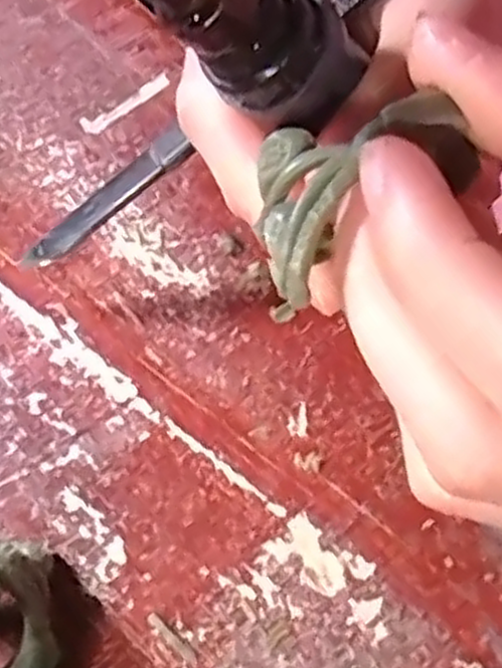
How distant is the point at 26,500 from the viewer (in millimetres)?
167

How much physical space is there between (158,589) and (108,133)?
0.392 feet

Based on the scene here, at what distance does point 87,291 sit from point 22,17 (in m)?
0.099

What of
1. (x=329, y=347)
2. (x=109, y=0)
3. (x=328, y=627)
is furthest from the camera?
(x=109, y=0)

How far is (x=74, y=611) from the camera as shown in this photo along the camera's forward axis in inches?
6.18

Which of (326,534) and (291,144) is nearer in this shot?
(291,144)

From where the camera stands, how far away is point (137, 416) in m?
0.176

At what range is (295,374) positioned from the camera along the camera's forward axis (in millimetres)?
181

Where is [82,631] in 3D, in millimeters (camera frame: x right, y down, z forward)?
(-32, 56, 155)

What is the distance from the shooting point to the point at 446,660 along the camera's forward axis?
0.154 m

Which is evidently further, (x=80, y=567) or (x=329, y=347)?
(x=329, y=347)

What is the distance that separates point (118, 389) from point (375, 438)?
0.058 meters

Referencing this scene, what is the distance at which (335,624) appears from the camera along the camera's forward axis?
157 millimetres

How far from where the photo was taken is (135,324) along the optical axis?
7.34 inches

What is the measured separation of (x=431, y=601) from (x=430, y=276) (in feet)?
0.280

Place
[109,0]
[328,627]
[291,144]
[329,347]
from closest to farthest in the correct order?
[291,144]
[328,627]
[329,347]
[109,0]

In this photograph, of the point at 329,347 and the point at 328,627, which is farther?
the point at 329,347

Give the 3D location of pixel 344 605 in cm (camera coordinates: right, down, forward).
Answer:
(1.8, 5.3, 15.8)

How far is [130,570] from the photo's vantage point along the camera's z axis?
0.528 feet

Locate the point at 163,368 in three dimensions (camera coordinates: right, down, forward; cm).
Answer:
(-2.0, 0.8, 18.2)

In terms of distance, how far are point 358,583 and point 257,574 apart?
0.020m

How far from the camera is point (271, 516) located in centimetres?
16.6
